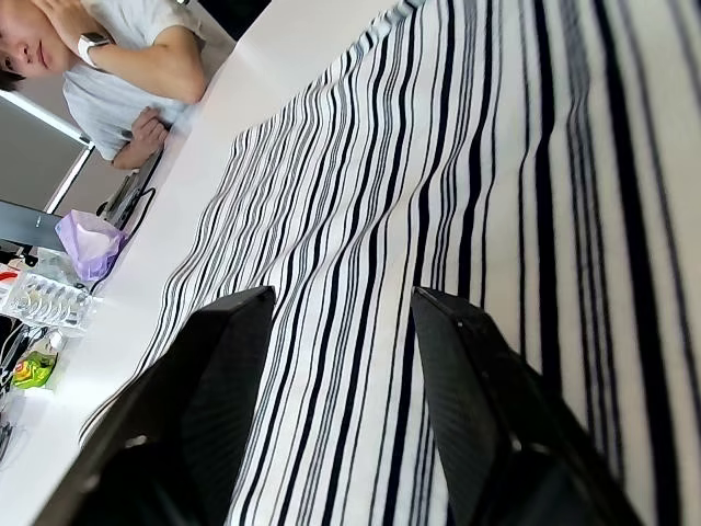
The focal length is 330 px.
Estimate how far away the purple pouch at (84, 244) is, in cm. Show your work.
Actual size ≈ 9.3 cm
Opposite edges: (73, 264), (99, 218)
Apparent size = √((99 − 73)² + (264 − 218)²) = 53 px
Distance = focal length × actual size / apparent size = 330 × 9.3 / 53 = 57.9 cm
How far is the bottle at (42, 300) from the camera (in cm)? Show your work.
Actual size ≈ 7.6 cm
Opposite edges: (34, 325), (50, 280)
Apparent size = √((50 − 34)² + (325 − 280)²) = 48 px
Distance = focal length × actual size / apparent size = 330 × 7.6 / 48 = 52.2 cm
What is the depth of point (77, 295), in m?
0.57
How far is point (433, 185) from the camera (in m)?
0.15
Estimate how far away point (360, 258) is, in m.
0.17
